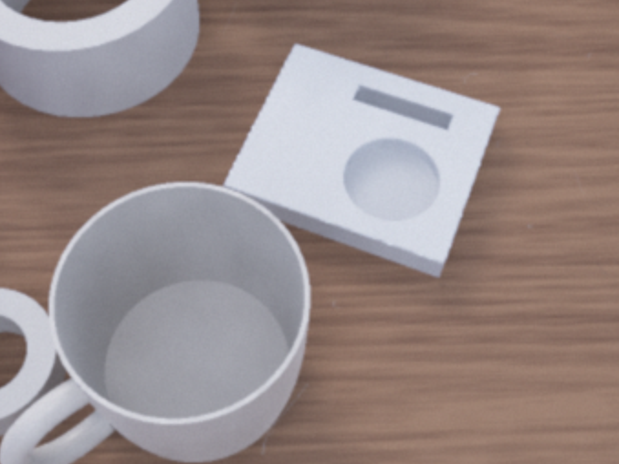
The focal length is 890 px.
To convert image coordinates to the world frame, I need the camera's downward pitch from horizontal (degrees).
62 deg.

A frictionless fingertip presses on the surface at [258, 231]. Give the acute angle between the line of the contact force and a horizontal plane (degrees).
1 deg.

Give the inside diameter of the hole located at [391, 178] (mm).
41mm.

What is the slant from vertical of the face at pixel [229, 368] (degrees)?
90 deg.

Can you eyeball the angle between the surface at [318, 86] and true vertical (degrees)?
90 deg.

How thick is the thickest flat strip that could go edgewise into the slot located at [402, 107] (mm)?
9mm.

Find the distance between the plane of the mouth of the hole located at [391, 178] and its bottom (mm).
7mm.

